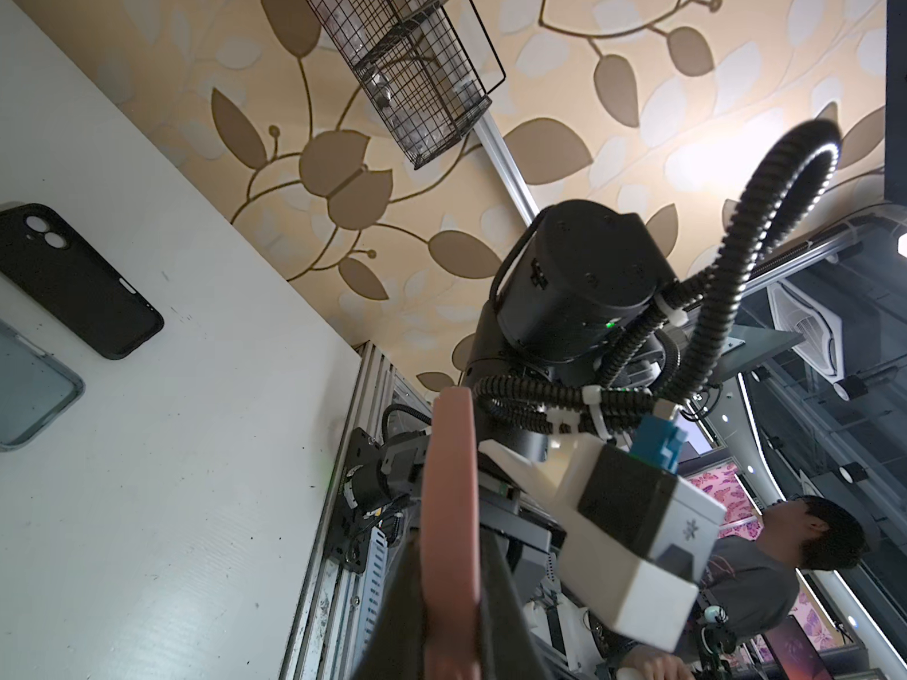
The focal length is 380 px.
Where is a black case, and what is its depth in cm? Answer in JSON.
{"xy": [69, 277], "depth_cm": 37.4}
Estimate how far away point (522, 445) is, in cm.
20.0
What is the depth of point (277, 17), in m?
0.53
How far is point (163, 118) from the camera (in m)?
0.59
